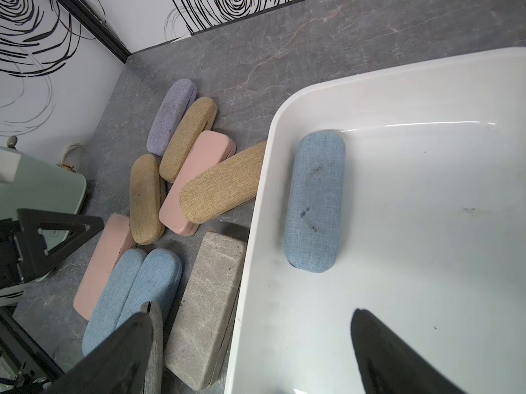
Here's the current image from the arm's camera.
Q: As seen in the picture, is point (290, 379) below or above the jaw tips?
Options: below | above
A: below
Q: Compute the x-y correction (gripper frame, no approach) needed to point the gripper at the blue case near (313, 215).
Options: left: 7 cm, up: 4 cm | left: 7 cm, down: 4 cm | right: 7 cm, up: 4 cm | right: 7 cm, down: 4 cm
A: right: 7 cm, down: 4 cm
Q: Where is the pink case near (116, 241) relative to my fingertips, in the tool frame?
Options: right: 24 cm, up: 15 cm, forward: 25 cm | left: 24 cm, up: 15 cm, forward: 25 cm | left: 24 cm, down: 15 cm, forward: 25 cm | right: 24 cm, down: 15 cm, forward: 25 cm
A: left: 24 cm, down: 15 cm, forward: 25 cm
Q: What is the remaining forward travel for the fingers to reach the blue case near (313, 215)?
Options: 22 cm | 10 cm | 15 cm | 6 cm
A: 15 cm
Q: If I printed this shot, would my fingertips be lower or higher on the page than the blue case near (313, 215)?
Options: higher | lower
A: lower
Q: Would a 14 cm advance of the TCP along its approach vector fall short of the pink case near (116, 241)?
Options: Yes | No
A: Yes
